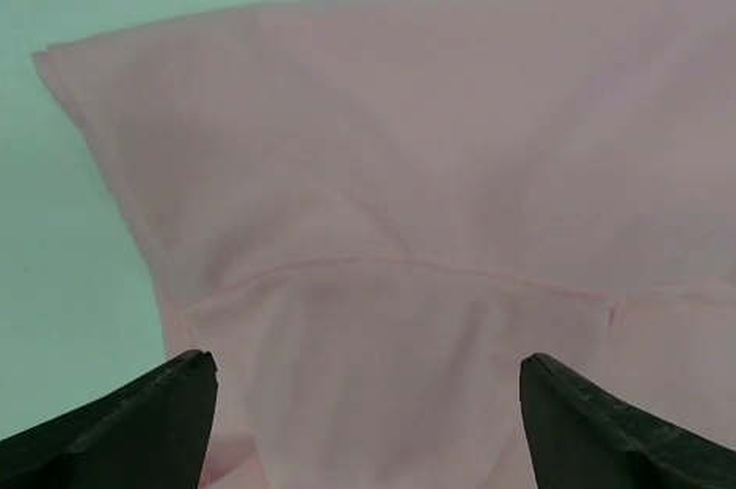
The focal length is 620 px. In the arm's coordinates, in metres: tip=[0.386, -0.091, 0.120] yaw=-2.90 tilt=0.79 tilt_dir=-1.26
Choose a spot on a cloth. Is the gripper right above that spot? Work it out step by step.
Cloth: pixel (609, 166)
Where the gripper would land: (393, 314)
Offset right in the image ≈ 0.082 m
Offset up in the image ≈ 0.056 m
Image right, in the arm's axes = (cos(yaw), sin(yaw)) = (cos(-2.90), sin(-2.90)) = (-0.971, -0.239)
Image up, in the arm's axes = (-sin(yaw), cos(yaw)) = (0.239, -0.971)
Move = offset right × image right + offset up × image up = 0.082 × (-0.971, -0.239) + 0.056 × (0.239, -0.971) = (-0.066, -0.074) m
New position = tip + move = (0.386, -0.091) + (-0.066, -0.074) = (0.320, -0.165) m
Length of the move = √((-0.066)² + (-0.074)²) = 0.099 m
Lined up (within 0.02 m)? 0.099 ≥ 0.02, so no
